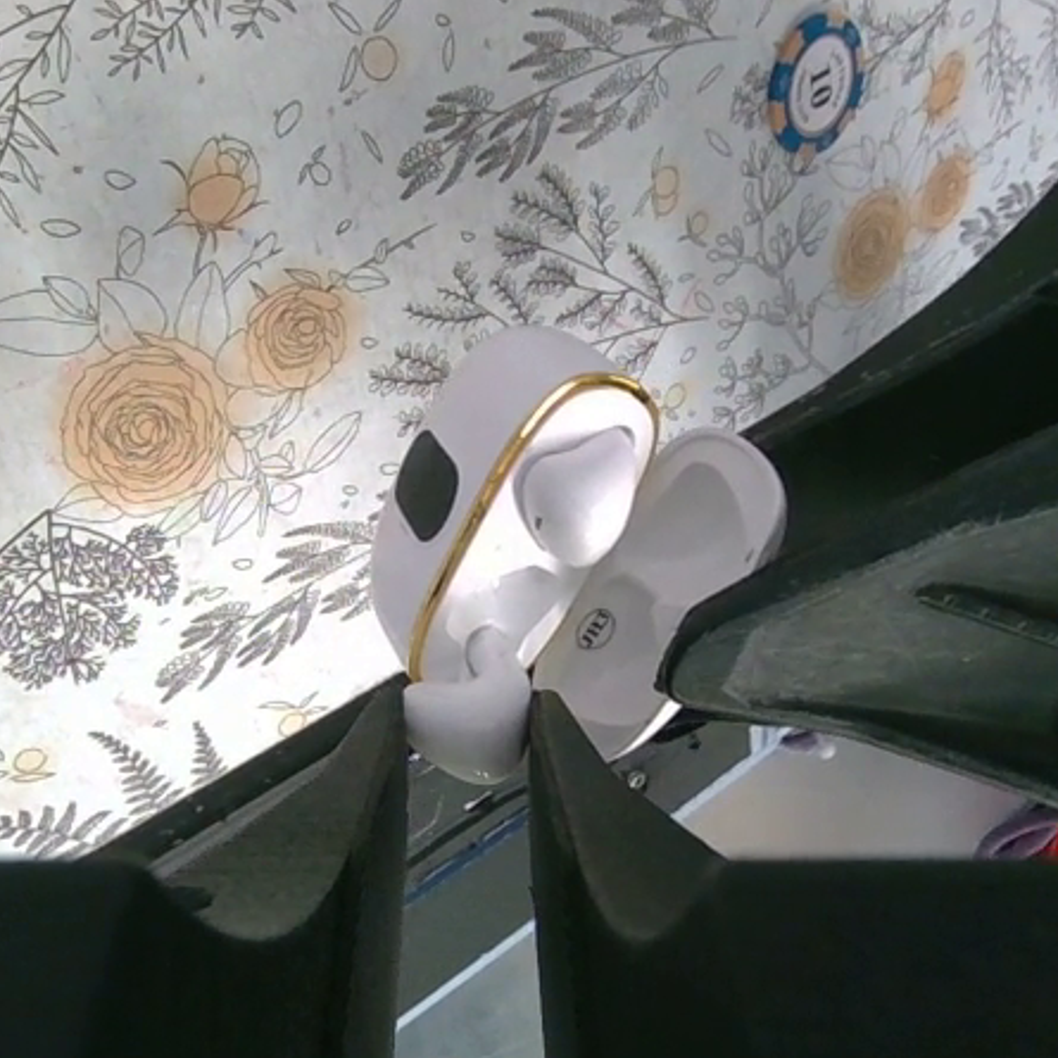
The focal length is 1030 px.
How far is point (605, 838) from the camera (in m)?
0.089
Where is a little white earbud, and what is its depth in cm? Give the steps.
Pixel: (571, 490)
Opposite edges: (526, 527), (636, 482)
Size in pixels = sqrt((636 - 526)**2 + (527 - 482)**2) = 119 px
True size ~ 1.6 cm
Depth = focal length * true size / size in pixels = 1030 * 1.6 / 119 = 13.8 cm
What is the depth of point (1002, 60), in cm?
35.8
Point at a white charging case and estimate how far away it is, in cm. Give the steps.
Pixel: (538, 395)
Opposite edges: (432, 759), (651, 398)
Size in pixels = sqrt((651 - 432)**2 + (759 - 398)**2) = 422 px
True size ~ 5.7 cm
Depth = focal length * true size / size in pixels = 1030 * 5.7 / 422 = 13.9 cm
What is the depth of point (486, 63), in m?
0.245
